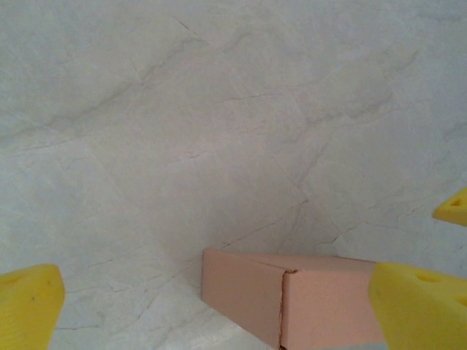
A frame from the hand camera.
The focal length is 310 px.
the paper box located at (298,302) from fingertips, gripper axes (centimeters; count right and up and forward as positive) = (+4.4, -6.4, +4.4)
